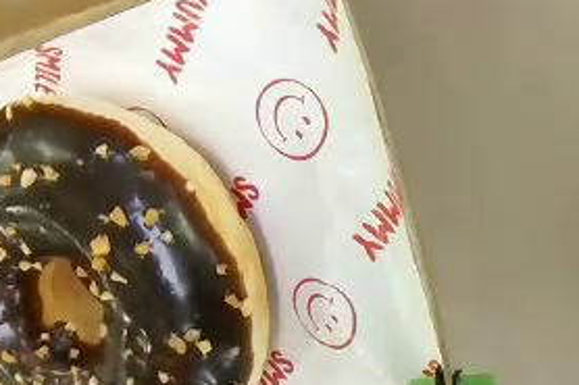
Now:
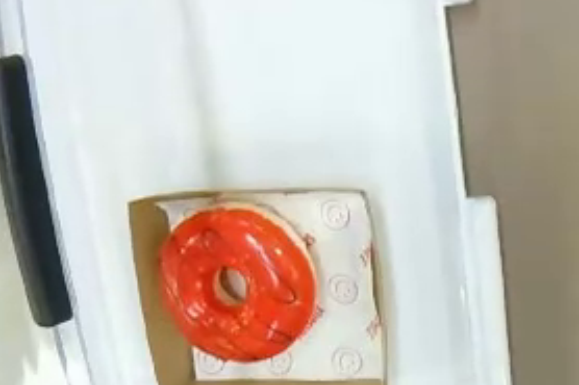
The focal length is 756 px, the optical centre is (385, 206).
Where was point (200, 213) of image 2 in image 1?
hidden
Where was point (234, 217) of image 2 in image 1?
hidden
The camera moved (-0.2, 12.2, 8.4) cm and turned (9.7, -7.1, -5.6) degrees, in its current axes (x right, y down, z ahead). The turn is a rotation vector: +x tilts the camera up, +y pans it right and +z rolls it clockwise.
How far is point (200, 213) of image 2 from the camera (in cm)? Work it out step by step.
In image 1: hidden, so can't triangulate
Depth ≈ 40.4 cm
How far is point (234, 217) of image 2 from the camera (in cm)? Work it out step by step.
In image 1: hidden, so can't triangulate
Depth ≈ 39.9 cm
